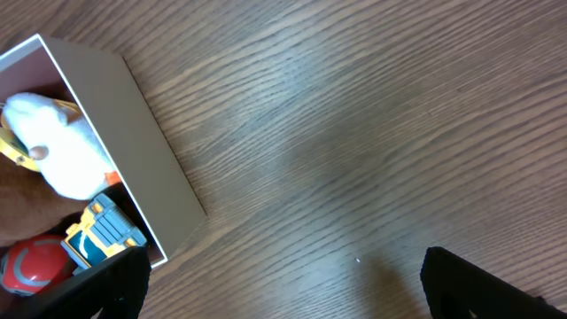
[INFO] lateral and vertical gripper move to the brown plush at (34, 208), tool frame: Left by 0.233 m and down by 0.083 m
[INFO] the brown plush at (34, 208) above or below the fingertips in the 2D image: Above
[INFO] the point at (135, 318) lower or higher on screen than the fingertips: Lower
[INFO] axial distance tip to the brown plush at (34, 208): 0.150 m
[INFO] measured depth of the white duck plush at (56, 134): 0.239 m
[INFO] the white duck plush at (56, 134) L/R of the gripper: Left
